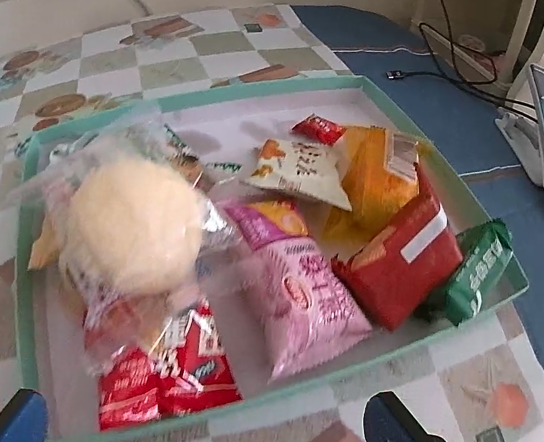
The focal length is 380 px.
Depth to the green pack seen at (x=479, y=272), please.

18.9 cm

ok so the mint-green tray seen at (x=370, y=89) and the red pack seen at (x=165, y=371), which one is further away from the camera in this shot

the mint-green tray

How far into the scene is the pale round bun seen at (x=131, y=225), counting from the camera?

13.6 cm

Please tell me whether point (x=97, y=226) or the pink pack seen at (x=302, y=290) is farther from the camera.

the pink pack seen at (x=302, y=290)

Say the depth of the red box seen at (x=401, y=259).

18.8 cm

